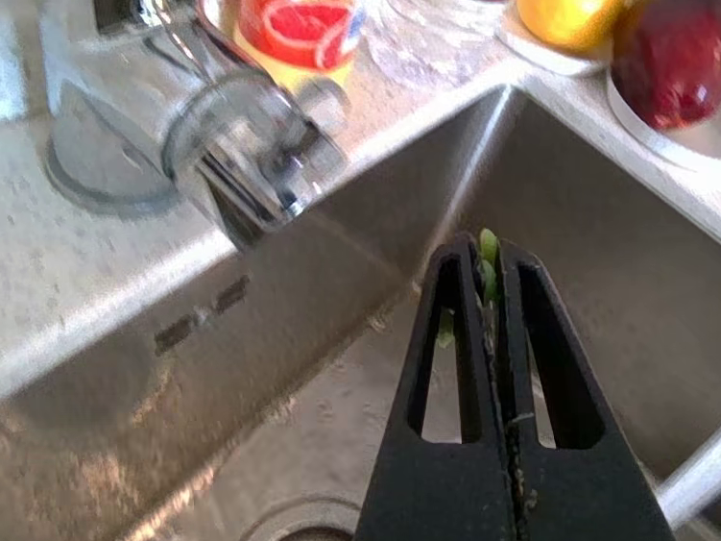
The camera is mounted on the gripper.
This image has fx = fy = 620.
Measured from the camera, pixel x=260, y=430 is 459 mm away.
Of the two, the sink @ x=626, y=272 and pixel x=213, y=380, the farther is the sink @ x=626, y=272.
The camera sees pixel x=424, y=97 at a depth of 365 mm.
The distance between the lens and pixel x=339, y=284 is 420 mm.
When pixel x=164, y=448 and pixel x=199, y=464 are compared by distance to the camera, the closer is pixel x=164, y=448.
